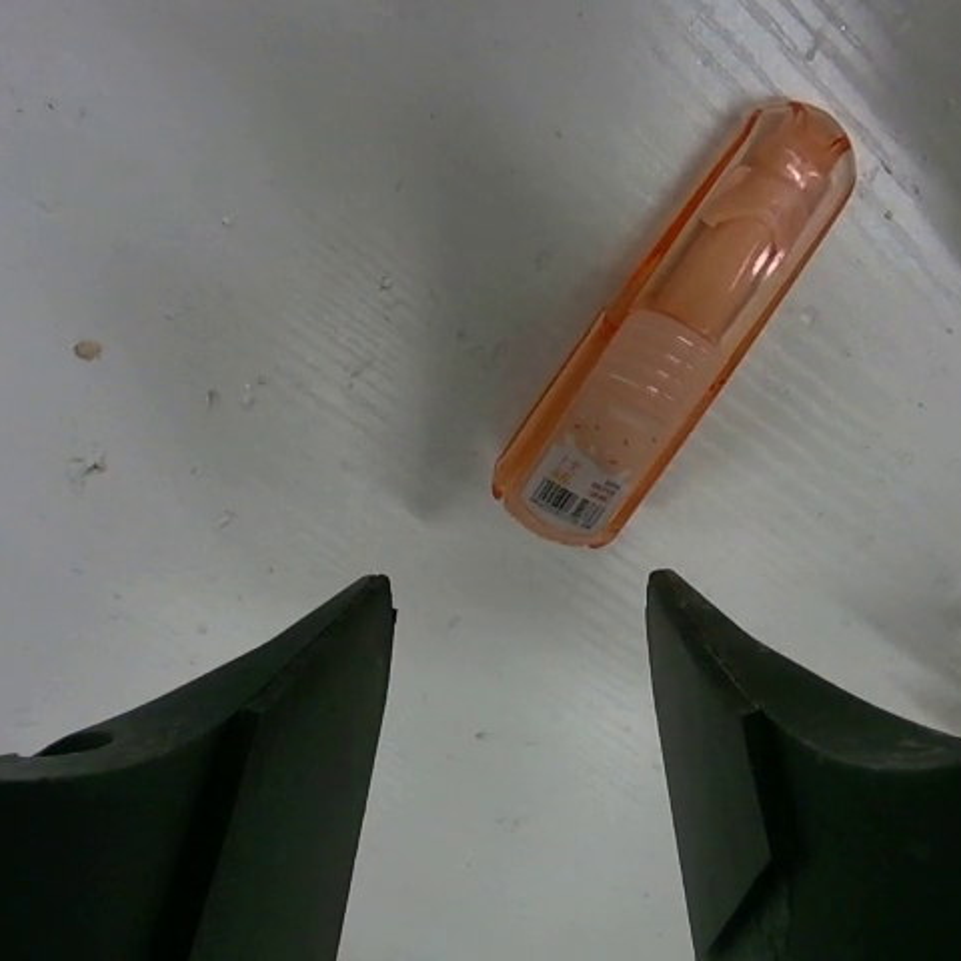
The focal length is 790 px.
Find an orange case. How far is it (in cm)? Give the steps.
Position in the image: (673, 321)
Opposite edges: (532, 530), (828, 114)
Apparent size = √((828 - 532)² + (530 - 114)²) = 511 px
Actual size ≈ 8.5 cm
Distance from the camera = focal length × actual size / apparent size = 790 × 8.5 / 511 = 13.1 cm
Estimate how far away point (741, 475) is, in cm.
15.9
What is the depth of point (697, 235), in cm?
12.5
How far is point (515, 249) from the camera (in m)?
0.138
